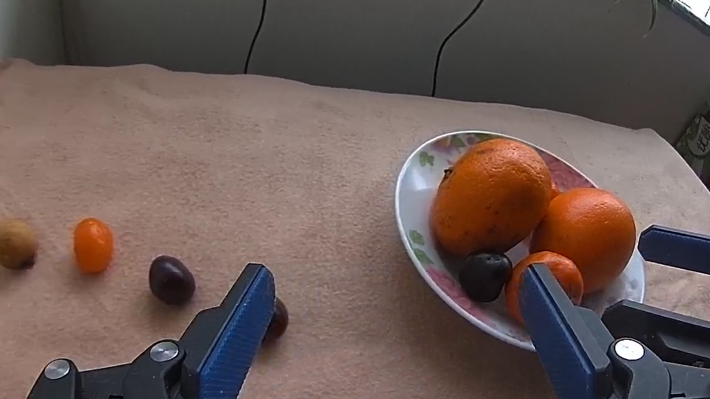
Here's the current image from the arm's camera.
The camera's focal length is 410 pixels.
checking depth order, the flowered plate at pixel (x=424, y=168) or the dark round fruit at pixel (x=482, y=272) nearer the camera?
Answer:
the dark round fruit
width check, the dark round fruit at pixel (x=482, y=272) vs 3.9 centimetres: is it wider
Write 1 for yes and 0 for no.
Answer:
0
